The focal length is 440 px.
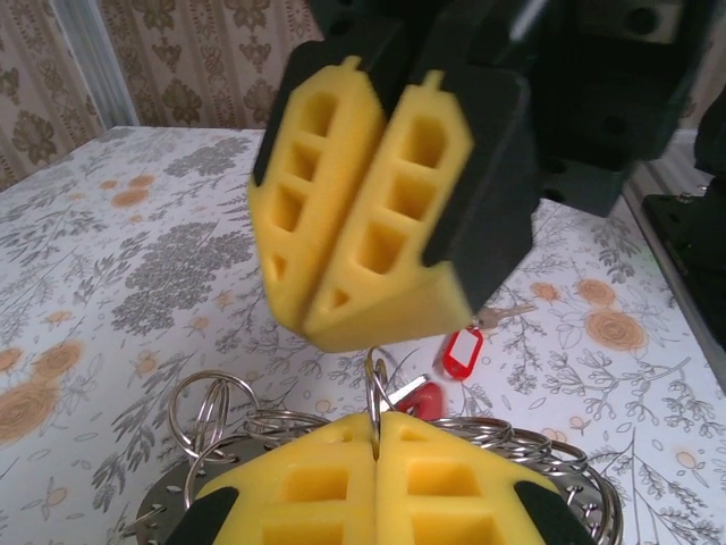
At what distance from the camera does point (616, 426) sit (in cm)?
25.2

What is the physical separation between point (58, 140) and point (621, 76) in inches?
29.88

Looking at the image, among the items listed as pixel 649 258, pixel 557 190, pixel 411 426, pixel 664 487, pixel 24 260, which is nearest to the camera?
pixel 411 426

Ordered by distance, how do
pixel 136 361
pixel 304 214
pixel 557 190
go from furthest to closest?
pixel 136 361, pixel 557 190, pixel 304 214

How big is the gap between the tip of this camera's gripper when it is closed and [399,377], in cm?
19.6

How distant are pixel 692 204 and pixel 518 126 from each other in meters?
0.44

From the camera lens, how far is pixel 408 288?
0.09m

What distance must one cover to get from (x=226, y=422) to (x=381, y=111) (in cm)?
22.3

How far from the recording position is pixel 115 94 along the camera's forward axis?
0.70 meters

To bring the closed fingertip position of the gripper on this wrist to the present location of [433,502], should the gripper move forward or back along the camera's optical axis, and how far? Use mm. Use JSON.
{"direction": "back", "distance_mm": 34}

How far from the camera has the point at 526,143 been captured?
90 millimetres

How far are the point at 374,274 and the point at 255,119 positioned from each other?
67.6 cm

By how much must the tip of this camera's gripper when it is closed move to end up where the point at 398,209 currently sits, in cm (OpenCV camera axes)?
(0.5, -4.9, 0.6)

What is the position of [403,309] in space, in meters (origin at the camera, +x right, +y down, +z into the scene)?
(0.008, 0.008, 0.095)

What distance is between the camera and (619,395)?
0.27m

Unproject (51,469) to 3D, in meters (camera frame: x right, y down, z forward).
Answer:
(-0.178, 0.110, 0.246)

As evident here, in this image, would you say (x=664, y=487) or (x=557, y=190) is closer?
(x=557, y=190)

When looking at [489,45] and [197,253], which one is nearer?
[489,45]

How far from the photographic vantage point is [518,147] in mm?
87

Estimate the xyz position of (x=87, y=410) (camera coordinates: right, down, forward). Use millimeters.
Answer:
(-176, 87, 276)

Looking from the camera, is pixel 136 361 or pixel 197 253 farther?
pixel 197 253

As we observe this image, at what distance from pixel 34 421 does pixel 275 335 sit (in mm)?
155

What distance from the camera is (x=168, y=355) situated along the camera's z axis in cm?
31.0

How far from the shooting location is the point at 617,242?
0.39m

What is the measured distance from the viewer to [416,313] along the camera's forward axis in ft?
0.32

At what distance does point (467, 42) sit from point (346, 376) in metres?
0.23

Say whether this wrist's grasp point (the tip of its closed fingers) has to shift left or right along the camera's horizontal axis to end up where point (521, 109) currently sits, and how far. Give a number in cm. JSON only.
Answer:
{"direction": "right", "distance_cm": 2.7}
